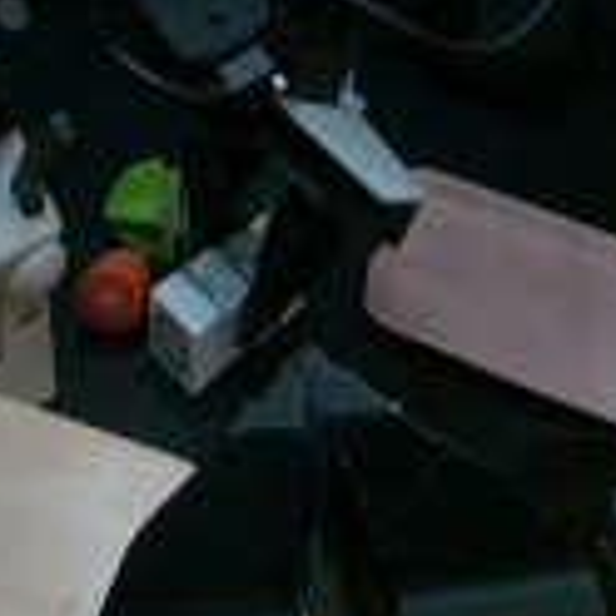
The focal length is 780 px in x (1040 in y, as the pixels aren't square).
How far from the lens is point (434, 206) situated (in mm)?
562

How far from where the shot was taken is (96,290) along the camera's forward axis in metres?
0.432

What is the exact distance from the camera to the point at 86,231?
0.494 m

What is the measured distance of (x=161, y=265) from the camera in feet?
1.585

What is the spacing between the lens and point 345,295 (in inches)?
19.48

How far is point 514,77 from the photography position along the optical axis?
66.2 centimetres

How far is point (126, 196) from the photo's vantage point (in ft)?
1.601

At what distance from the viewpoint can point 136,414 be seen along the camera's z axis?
414 millimetres
